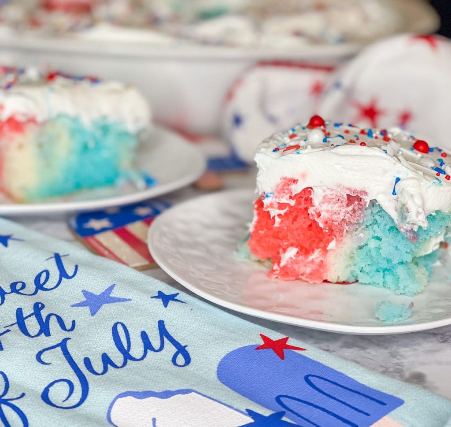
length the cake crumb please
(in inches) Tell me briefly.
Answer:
Best guess, 0.6 inches.
